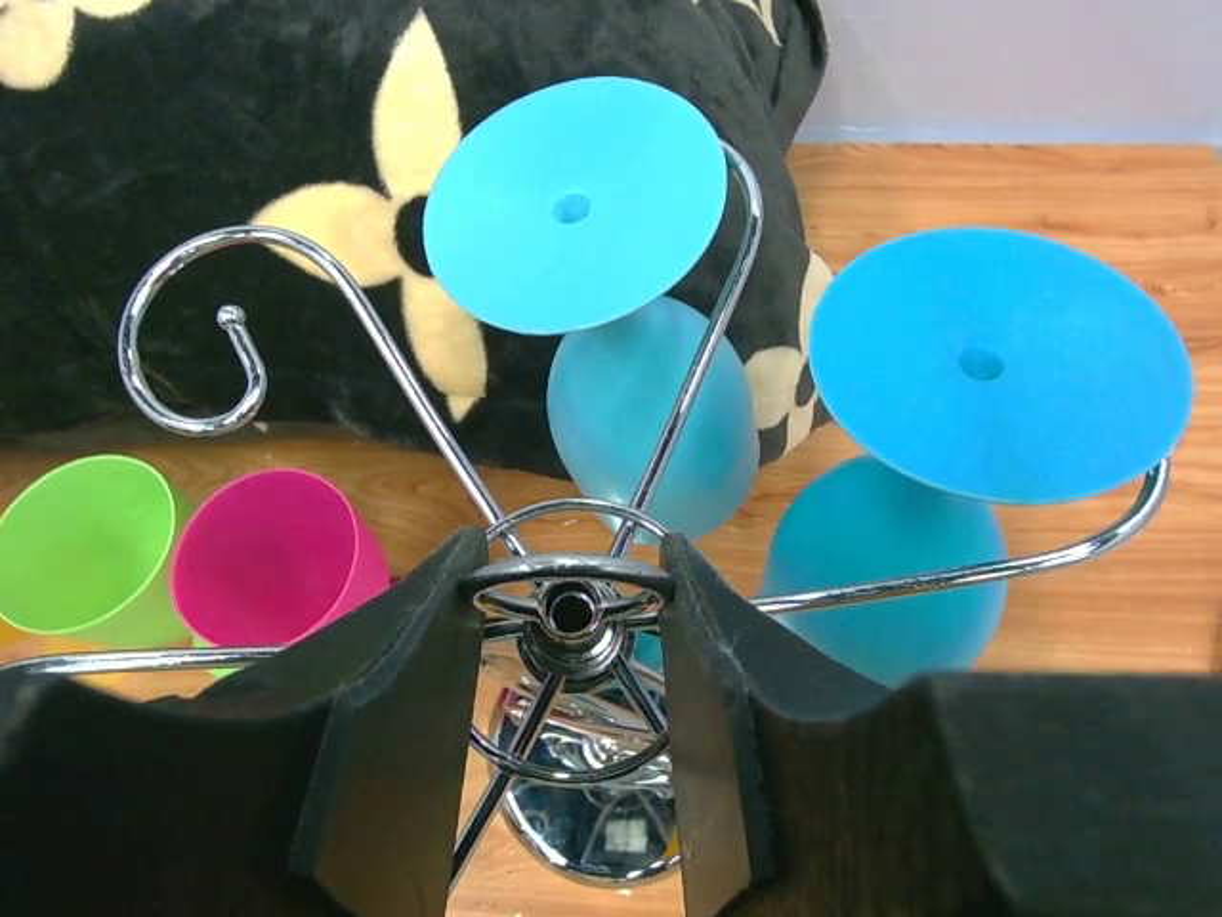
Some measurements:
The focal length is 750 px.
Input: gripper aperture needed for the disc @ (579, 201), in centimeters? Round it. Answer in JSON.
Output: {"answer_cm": 7}
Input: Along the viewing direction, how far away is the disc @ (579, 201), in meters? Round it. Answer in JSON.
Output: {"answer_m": 0.18}
